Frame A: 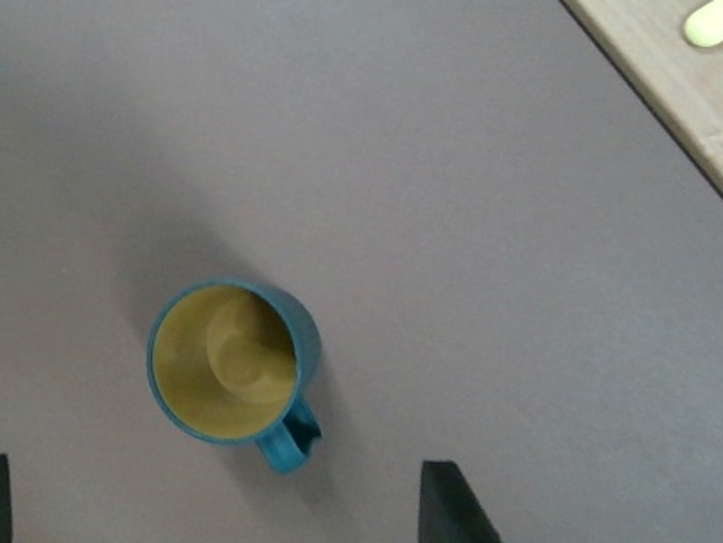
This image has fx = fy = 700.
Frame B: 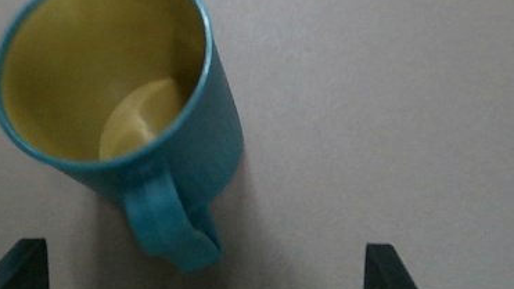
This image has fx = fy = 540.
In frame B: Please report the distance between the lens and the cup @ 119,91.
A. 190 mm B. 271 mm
B
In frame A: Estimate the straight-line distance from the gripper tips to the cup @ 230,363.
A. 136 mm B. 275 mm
B
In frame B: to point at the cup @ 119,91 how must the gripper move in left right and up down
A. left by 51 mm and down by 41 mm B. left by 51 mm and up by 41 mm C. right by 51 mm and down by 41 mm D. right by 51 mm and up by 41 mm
B
